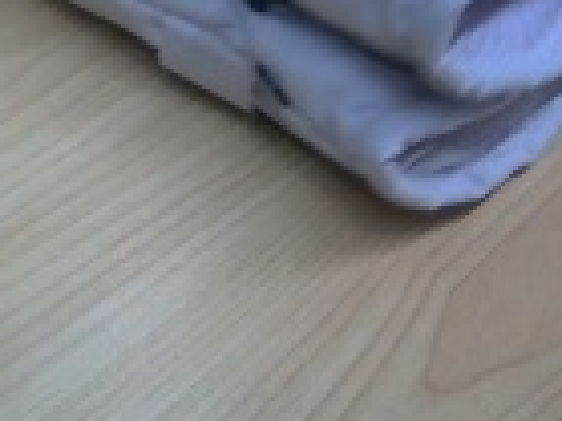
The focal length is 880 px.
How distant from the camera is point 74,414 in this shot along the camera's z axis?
0.470 ft

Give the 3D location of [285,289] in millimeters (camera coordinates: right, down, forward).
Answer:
(0, 15, 168)

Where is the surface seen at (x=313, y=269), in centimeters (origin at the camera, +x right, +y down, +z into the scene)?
(0.6, 1.1, 17.2)

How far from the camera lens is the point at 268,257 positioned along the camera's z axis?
173mm

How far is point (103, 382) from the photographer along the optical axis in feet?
0.487

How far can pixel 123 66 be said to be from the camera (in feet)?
0.709

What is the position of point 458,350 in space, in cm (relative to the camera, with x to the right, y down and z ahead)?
(3.1, 2.5, 16.1)

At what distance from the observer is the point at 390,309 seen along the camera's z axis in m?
0.166

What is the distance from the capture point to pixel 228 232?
177mm

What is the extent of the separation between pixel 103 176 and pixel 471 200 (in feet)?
0.256

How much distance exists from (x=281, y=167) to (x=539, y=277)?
0.058 metres

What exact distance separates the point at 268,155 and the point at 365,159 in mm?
29

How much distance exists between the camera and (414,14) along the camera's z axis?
6.14 inches

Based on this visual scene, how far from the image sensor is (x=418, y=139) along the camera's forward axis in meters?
0.173

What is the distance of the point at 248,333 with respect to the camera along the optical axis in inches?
6.27
